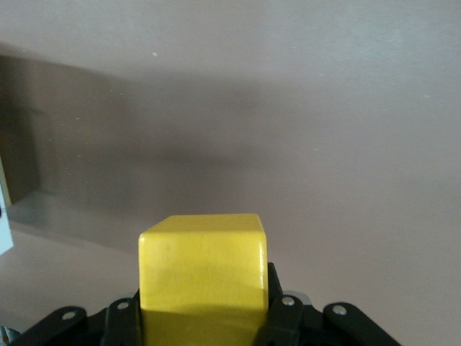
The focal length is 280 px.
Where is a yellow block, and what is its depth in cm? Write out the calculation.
Location: (204, 262)
Endpoints: (139, 282), (266, 279)
Span in pixels = √((266 − 139)² + (282 − 279)²) = 127 px
Real span ≈ 5.0 cm
Distance from the camera = focal length × real span ÷ span in pixels = 280 × 5.0 ÷ 127 = 11.0 cm
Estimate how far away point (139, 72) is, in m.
0.430
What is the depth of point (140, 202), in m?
0.519
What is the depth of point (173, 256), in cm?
10.7
